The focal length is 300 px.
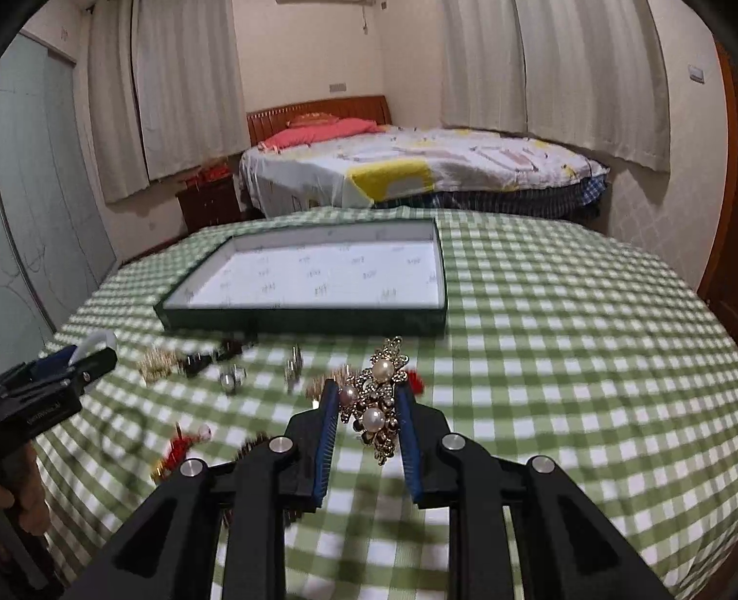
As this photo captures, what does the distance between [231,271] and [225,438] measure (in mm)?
291

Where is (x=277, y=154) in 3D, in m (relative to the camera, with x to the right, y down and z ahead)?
(-0.531, -0.864, 1.554)

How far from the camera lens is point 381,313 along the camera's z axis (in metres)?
0.25

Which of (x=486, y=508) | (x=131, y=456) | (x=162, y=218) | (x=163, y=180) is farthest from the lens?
(x=162, y=218)

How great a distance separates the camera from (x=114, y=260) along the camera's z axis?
6.099 ft

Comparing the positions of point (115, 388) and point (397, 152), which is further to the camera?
point (397, 152)

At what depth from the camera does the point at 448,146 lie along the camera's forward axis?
102.0 cm

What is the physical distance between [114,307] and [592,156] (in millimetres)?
1944

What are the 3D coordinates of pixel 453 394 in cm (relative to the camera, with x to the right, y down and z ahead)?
(6.2, 6.8, 20.5)

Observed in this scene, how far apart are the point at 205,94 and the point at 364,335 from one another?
2602 mm

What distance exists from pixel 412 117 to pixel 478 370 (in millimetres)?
2779

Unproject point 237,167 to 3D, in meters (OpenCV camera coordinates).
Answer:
(-1.120, -1.148, 2.210)

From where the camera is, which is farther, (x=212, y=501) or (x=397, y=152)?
(x=397, y=152)

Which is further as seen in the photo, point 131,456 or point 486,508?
point 131,456

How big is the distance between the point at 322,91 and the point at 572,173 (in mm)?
2313

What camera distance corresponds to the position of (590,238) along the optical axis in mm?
429

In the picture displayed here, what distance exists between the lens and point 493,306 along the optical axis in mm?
284

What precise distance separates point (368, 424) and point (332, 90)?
303.1 centimetres

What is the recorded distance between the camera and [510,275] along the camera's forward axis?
33.0 cm

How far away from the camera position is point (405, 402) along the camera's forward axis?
9.9 cm

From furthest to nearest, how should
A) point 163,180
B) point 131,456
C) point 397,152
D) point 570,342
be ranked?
1. point 163,180
2. point 397,152
3. point 570,342
4. point 131,456

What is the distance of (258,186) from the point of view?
1.63 metres

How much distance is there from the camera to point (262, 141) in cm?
218.1
